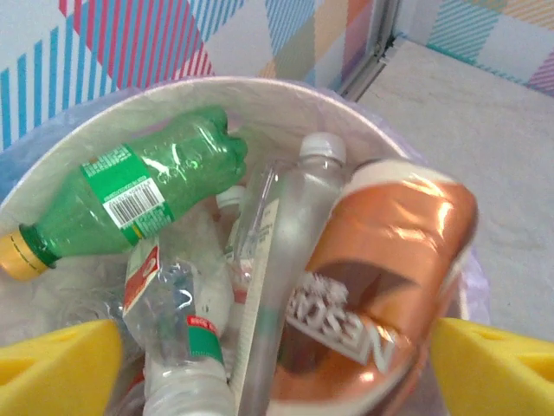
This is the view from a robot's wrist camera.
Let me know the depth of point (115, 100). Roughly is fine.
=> 0.24 meters
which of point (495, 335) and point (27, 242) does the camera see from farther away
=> point (27, 242)
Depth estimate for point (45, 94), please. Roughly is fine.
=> 0.21 meters
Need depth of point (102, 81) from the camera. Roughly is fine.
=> 0.23 meters
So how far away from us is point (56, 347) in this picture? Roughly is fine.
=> 0.07 meters
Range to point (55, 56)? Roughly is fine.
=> 0.20 meters
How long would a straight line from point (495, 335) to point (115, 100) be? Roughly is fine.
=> 0.26 meters
